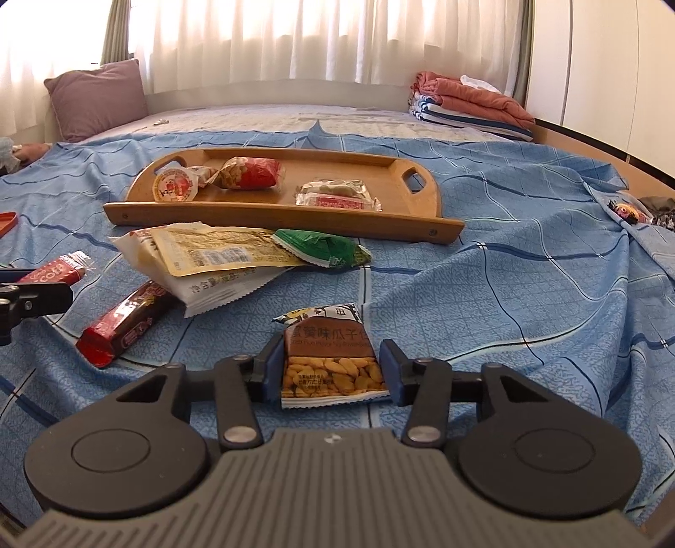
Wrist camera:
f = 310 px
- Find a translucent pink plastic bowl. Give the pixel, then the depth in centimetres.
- No translucent pink plastic bowl in view, so I can't say.
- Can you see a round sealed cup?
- yes
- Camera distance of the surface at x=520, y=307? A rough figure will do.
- 21 cm.
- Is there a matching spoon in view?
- no
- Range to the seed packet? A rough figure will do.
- Somewhere near 13 cm.
